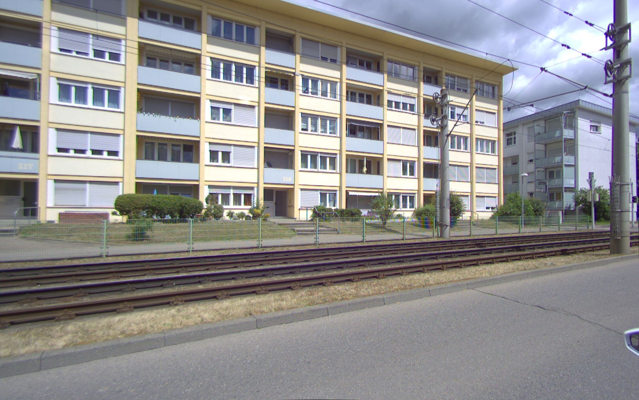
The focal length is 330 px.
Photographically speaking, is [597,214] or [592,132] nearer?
[597,214]

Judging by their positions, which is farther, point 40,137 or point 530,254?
point 40,137

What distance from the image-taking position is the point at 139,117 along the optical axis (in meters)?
19.0

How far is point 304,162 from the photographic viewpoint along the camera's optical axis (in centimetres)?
2411

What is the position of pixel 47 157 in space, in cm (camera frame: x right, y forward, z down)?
(-1446, 1728, -225)

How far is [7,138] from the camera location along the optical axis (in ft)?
57.3

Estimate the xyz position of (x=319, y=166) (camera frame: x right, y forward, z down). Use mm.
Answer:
(-156, 24265, -2537)

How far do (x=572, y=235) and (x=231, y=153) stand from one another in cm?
2118

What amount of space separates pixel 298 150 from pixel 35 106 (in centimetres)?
1469

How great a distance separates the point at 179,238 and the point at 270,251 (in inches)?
190

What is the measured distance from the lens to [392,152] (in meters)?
26.9

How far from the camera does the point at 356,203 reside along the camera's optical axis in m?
26.4

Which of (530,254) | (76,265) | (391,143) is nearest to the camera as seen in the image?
(76,265)

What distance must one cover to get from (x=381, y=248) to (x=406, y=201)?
16487 millimetres

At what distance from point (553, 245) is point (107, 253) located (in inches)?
673

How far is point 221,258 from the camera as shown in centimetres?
1040

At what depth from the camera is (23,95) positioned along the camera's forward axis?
16.8m

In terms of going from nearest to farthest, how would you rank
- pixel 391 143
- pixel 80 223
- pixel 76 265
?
1. pixel 76 265
2. pixel 80 223
3. pixel 391 143

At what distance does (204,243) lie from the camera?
12298 millimetres

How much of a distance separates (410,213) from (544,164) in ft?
89.8

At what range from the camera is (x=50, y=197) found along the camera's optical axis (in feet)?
57.0

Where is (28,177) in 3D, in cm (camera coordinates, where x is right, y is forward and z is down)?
(-1592, 1780, -128)

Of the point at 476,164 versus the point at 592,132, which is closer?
the point at 476,164
